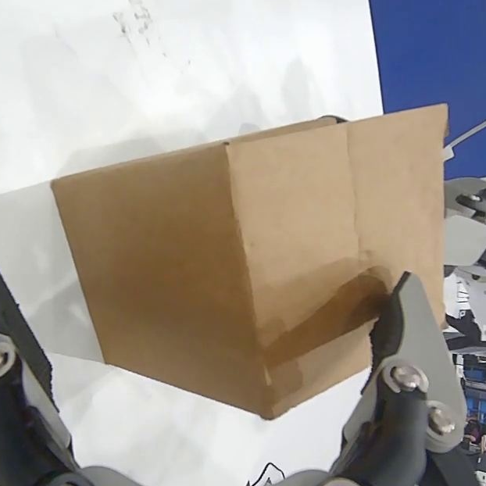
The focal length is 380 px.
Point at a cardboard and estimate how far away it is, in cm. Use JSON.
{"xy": [240, 270], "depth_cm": 9.4}
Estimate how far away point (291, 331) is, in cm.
10.3
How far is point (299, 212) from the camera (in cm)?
9.9
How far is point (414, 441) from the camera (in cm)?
6.8
